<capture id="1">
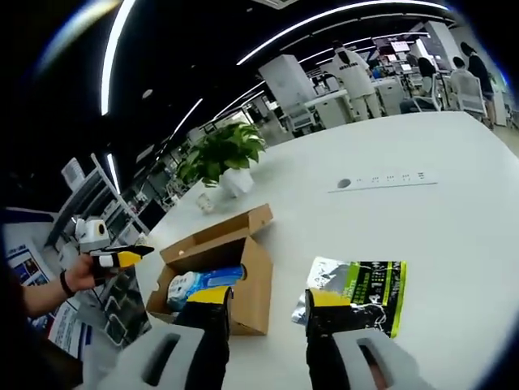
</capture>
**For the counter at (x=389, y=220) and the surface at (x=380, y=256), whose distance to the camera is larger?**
counter at (x=389, y=220)

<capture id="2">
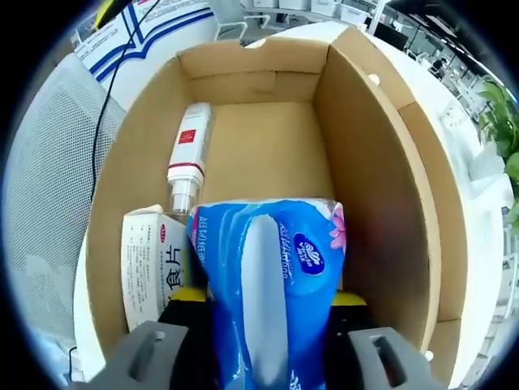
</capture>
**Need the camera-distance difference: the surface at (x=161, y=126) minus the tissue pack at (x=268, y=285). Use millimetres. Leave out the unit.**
39

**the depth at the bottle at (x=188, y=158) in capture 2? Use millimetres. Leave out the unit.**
123

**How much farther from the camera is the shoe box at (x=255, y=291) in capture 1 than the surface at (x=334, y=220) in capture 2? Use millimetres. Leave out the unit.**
159

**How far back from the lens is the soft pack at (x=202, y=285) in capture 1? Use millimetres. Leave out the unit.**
311

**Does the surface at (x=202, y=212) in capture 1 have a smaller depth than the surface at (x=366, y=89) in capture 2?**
No.

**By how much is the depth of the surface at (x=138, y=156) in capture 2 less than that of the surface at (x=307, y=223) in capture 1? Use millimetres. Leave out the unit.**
298

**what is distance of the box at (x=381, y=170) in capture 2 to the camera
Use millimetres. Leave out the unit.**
82

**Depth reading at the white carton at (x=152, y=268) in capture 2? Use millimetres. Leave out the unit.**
68

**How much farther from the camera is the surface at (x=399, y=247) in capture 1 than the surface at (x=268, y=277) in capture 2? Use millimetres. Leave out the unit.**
142

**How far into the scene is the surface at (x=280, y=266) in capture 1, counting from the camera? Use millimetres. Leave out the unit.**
325

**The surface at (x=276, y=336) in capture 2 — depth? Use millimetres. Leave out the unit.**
61

